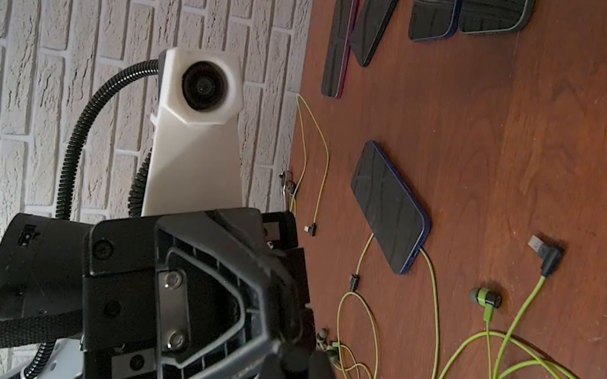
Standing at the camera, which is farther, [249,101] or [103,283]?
[249,101]

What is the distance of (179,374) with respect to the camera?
157mm

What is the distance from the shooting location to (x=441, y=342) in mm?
339

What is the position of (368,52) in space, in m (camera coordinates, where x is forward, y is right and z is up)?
(0.479, 0.082, 0.165)

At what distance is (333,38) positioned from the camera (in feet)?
1.92

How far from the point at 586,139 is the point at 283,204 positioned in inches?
25.28

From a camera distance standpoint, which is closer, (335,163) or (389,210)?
(389,210)

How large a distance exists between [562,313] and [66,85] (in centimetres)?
77.3

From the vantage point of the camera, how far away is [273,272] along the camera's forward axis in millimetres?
122

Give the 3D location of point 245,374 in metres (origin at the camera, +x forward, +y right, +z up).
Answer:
(0.138, -0.020, -0.059)

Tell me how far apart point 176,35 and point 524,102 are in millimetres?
638

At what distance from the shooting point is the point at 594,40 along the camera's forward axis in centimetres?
22.9

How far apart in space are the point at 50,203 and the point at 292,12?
0.58 meters

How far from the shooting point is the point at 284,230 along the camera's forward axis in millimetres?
199

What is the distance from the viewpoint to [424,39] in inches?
14.84

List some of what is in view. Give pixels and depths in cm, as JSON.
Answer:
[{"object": "lone phone", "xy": [389, 207], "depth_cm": 41.5}, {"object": "earbud", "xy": [483, 296], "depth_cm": 28.4}]

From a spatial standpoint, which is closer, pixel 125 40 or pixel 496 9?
pixel 496 9

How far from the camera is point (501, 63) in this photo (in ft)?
0.96
